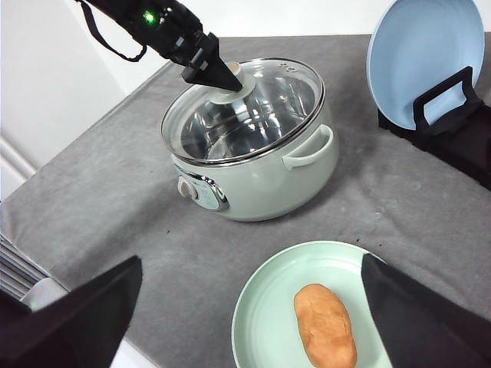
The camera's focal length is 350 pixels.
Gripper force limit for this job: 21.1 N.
I'm wondering whether the sage-green steamer seen at (261,176) is less wide than 500 mm. (yes/no)
yes

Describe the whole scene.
A pale green pot with a clear lid stands on a grey tabletop, with a black cabled device above it. In front is a light green plate holding an orange-brown, potato-like item, and a light blue plate stands in a black rack at the right. Dark, blurry gripper fingers show at the lower edges.

From where this photo was taken, how far away is the orange-brown potato seen at (324,326) (mm)? Digits only.
339

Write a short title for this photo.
Tabletop Cooking Scene

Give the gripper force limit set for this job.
21.1 N

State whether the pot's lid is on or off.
The lid is on the pot.

